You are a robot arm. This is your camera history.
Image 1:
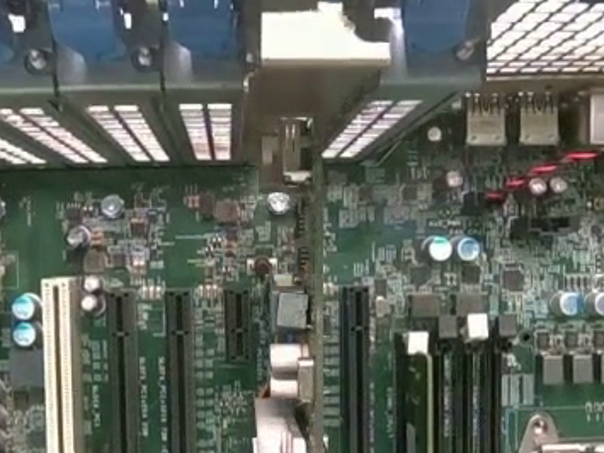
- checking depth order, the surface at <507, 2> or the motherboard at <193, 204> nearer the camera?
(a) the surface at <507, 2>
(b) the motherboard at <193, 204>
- (a) the surface at <507, 2>
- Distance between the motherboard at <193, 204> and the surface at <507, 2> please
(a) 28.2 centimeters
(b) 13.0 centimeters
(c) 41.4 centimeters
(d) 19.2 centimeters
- (b) 13.0 centimeters
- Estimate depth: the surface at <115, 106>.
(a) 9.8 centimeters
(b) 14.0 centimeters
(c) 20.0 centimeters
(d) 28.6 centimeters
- (b) 14.0 centimeters
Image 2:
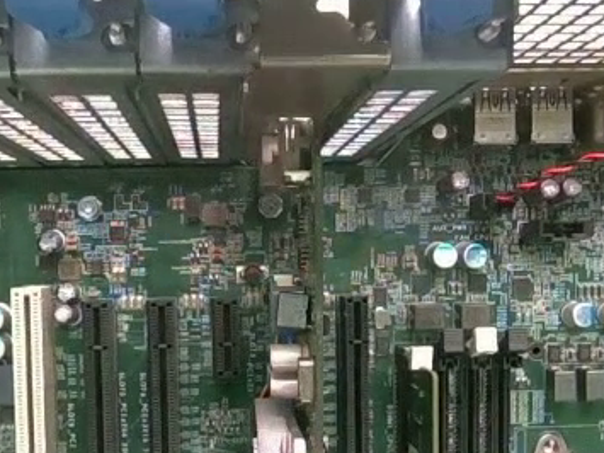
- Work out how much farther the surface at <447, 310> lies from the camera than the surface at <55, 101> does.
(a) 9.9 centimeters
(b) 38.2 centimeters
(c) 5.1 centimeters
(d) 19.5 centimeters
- (a) 9.9 centimeters
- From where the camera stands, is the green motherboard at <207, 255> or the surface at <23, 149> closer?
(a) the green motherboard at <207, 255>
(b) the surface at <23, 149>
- (b) the surface at <23, 149>
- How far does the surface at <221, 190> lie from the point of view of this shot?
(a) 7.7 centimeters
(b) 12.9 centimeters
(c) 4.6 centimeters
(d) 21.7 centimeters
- (d) 21.7 centimeters
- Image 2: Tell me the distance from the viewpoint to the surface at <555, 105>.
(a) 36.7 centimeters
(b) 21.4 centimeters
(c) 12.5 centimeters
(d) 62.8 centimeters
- (b) 21.4 centimeters
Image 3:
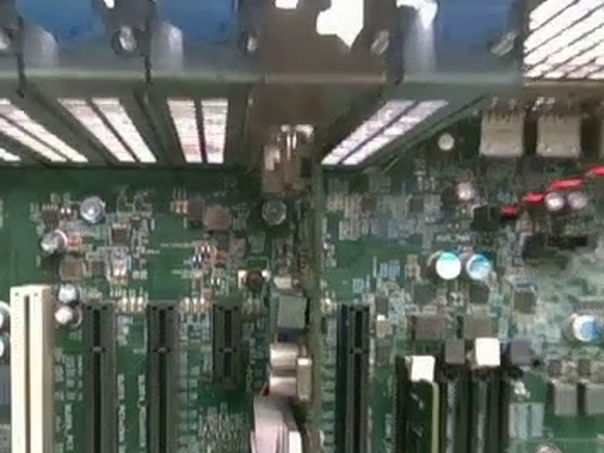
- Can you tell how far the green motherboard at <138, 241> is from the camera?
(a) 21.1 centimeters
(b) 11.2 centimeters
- (a) 21.1 centimeters
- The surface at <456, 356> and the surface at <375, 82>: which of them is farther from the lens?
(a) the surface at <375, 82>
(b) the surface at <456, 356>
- (b) the surface at <456, 356>
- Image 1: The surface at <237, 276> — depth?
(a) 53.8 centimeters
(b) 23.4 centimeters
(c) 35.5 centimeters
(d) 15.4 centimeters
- (b) 23.4 centimeters
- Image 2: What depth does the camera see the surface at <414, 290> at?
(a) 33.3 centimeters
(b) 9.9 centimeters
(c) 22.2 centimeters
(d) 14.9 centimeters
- (c) 22.2 centimeters
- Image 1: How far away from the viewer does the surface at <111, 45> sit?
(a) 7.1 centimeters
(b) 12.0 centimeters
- (b) 12.0 centimeters
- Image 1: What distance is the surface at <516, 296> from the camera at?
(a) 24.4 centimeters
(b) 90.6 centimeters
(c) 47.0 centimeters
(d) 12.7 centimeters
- (a) 24.4 centimeters
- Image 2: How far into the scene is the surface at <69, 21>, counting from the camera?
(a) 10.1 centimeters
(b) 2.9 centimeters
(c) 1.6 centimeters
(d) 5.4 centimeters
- (a) 10.1 centimeters
